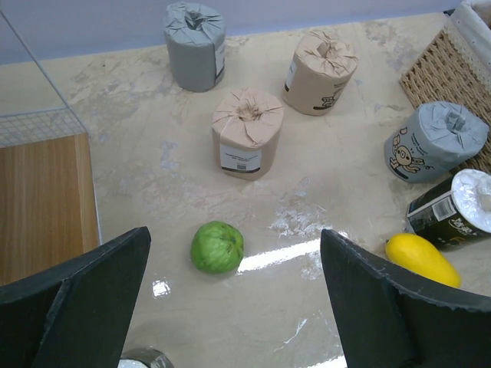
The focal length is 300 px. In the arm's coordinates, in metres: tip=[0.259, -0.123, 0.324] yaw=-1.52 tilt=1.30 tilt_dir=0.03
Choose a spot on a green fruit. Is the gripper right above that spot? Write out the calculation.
Green fruit: at (217, 245)
Where the gripper would land: (223, 299)
Gap right in the image: about -0.012 m
Gap up in the image: about 0.058 m
Image right, in the arm's axes = (cos(yaw), sin(yaw)) = (cos(-1.52), sin(-1.52)) = (0.051, -0.999)
Image up, in the arm's axes = (-sin(yaw), cos(yaw)) = (0.999, 0.051)
Move = gap right * image right + gap up * image up = -0.012 * (0.051, -0.999) + 0.058 * (0.999, 0.051) = (0.057, 0.015) m
Target = tip + move = (0.259, -0.123) + (0.057, 0.015) = (0.316, -0.108) m
Distance to move = sqrt(0.057^2 + 0.015^2) = 0.059 m
Lined up (within 0.02 m)? 0.059 >= 0.02, so no
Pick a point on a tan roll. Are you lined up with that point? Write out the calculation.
Tan roll: at (248, 116)
Where the gripper would land: (223, 299)
Gap right in the image: about 0.025 m
Gap up in the image: about 0.243 m
Image right, in the arm's axes = (cos(yaw), sin(yaw)) = (cos(-1.52), sin(-1.52)) = (0.051, -0.999)
Image up, in the arm's axes = (-sin(yaw), cos(yaw)) = (0.999, 0.051)
Move = gap right * image right + gap up * image up = 0.025 * (0.051, -0.999) + 0.243 * (0.999, 0.051) = (0.244, -0.013) m
Target = tip + move = (0.259, -0.123) + (0.244, -0.013) = (0.503, -0.136) m
Distance to move = sqrt(0.244^2 + (-0.013)^2) = 0.244 m
Lined up (within 0.02 m)? 0.244 >= 0.02, so no
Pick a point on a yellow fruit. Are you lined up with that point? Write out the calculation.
Yellow fruit: at (410, 251)
Where the gripper would land: (223, 299)
Gap right in the image: about 0.265 m
Gap up in the image: about 0.060 m
Image right, in the arm's axes = (cos(yaw), sin(yaw)) = (cos(-1.52), sin(-1.52)) = (0.051, -0.999)
Image up, in the arm's axes = (-sin(yaw), cos(yaw)) = (0.999, 0.051)
Move = gap right * image right + gap up * image up = 0.265 * (0.051, -0.999) + 0.060 * (0.999, 0.051) = (0.073, -0.262) m
Target = tip + move = (0.259, -0.123) + (0.073, -0.262) = (0.332, -0.385) m
Distance to move = sqrt(0.073^2 + (-0.262)^2) = 0.272 m
Lined up (within 0.02 m)? 0.272 >= 0.02, so no
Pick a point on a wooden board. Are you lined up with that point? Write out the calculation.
Wooden board: at (48, 220)
Where the gripper would land: (223, 299)
Gap right in the image: about -0.261 m
Gap up in the image: about 0.104 m
Image right, in the arm's axes = (cos(yaw), sin(yaw)) = (cos(-1.52), sin(-1.52)) = (0.051, -0.999)
Image up, in the arm's axes = (-sin(yaw), cos(yaw)) = (0.999, 0.051)
Move = gap right * image right + gap up * image up = -0.261 * (0.051, -0.999) + 0.104 * (0.999, 0.051) = (0.091, 0.266) m
Target = tip + move = (0.259, -0.123) + (0.091, 0.266) = (0.350, 0.143) m
Distance to move = sqrt(0.091^2 + 0.266^2) = 0.281 m
Lined up (within 0.02 m)? 0.281 >= 0.02, so no
